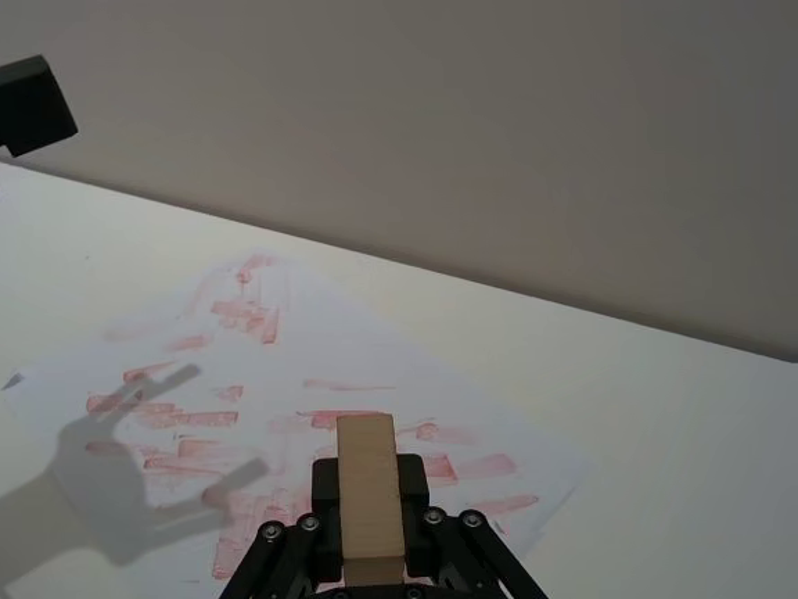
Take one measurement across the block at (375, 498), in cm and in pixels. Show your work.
Real size ~ 1.6 cm
Edges: (340, 501), (399, 497)
Apparent size = sqrt((399 - 340)**2 + (501 - 497)**2) = 59 px
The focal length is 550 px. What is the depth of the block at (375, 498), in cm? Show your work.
Depth = focal length * real size / apparent size = 550 * 1.6 / 59 = 14.9 cm
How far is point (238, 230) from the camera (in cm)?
44.3
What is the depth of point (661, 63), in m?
0.270
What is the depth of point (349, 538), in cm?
14.5
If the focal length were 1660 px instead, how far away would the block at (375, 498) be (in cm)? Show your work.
Depth = focal length * real size / apparent size = 1660 * 1.6 / 59 = 45.0 cm
